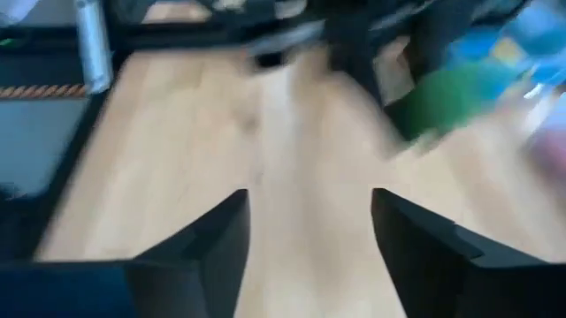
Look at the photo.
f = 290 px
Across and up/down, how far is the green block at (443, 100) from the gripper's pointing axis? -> Right by 2.7 in, up by 1.3 in.
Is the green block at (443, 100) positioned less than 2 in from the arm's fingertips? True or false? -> False.
